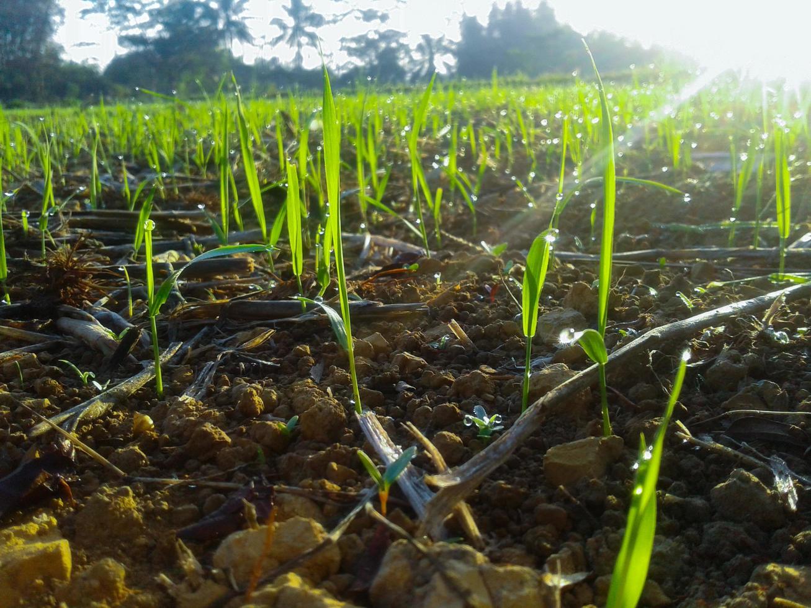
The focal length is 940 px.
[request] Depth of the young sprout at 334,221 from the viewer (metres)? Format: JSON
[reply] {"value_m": 0.34}
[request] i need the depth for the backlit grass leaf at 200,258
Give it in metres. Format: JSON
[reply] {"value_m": 0.39}
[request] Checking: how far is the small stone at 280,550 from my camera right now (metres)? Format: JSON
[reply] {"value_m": 0.28}
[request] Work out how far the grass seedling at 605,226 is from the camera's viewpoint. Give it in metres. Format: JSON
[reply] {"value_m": 0.31}
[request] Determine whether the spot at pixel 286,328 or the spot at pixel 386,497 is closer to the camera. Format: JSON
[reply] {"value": "spot at pixel 386,497"}
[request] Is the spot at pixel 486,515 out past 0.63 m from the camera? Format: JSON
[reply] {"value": false}
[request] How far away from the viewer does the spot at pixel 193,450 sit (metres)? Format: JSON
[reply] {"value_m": 0.34}
